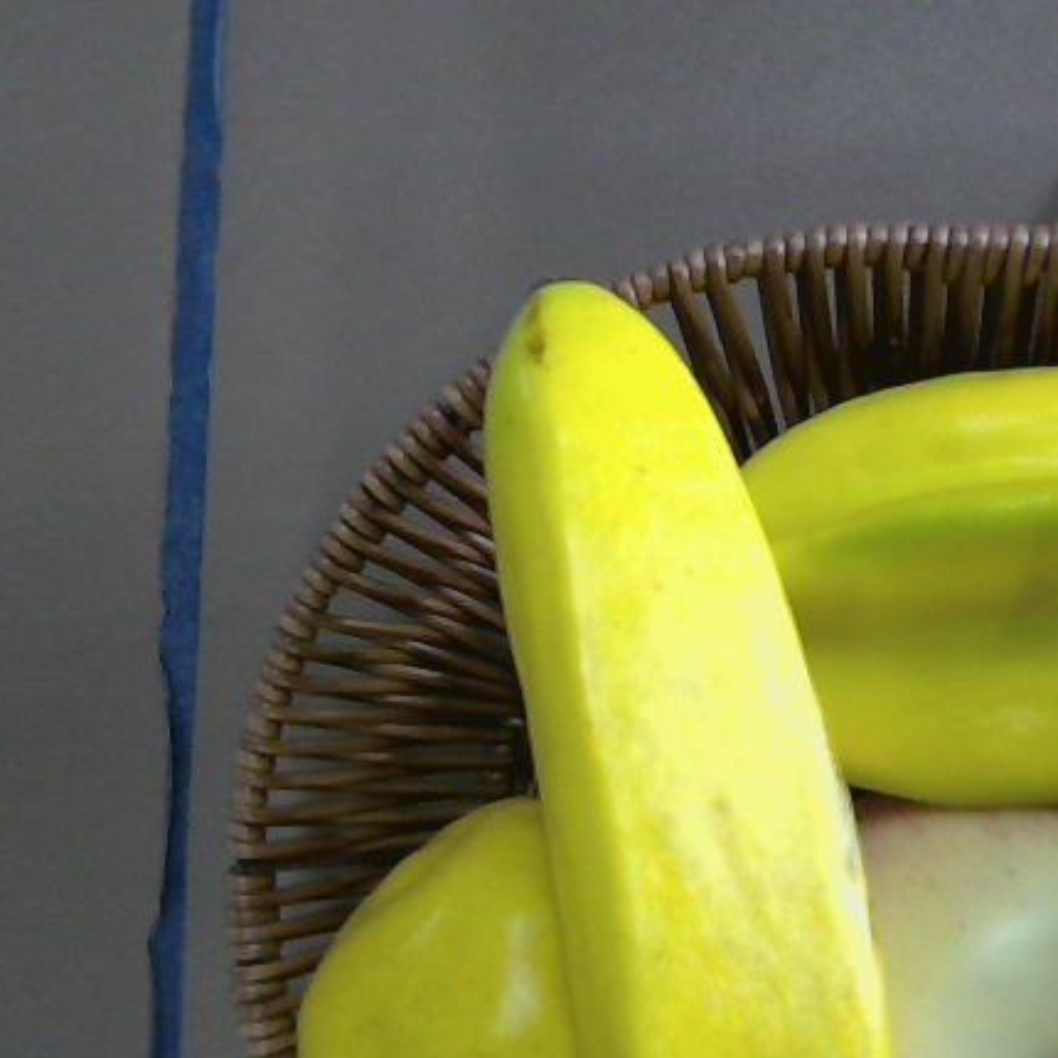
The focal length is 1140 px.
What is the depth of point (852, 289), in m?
0.192
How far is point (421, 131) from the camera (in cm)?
24.6
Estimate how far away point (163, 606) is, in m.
0.256
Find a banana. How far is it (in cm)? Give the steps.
Location: (700, 825)
Endpoints: (534, 760), (821, 716)
Apparent size = √((821 - 534)² + (760 - 716)²) = 290 px
Physical size ≈ 3.7 cm
Depth = focal length × physical size / apparent size = 1140 × 3.7 / 290 = 14.5 cm
